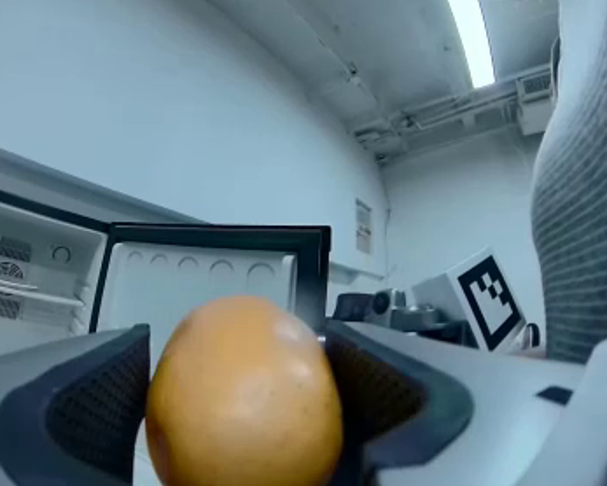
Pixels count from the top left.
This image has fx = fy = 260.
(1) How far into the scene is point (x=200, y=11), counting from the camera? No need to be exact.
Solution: 1.40 m
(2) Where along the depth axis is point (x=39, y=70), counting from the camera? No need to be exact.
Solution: 0.63 m
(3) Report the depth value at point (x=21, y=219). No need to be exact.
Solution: 0.35 m
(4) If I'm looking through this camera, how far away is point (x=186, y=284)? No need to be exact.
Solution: 0.38 m
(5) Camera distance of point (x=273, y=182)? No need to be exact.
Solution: 1.87 m
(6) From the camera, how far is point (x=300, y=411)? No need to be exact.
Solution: 0.09 m
